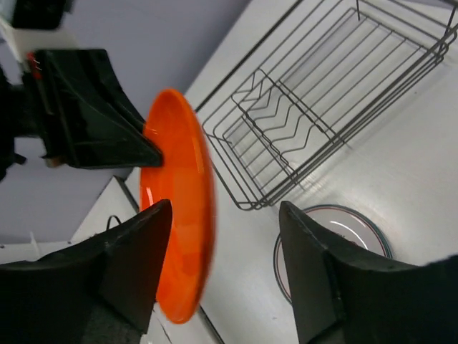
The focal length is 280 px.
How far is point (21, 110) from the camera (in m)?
0.26
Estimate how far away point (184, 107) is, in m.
0.16
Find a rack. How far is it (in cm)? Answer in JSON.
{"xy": [339, 60], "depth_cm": 53.8}
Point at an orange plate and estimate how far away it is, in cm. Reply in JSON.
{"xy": [183, 182], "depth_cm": 19.8}
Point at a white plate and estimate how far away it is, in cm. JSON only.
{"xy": [340, 220], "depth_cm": 44.7}
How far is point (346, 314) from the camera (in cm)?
6.1
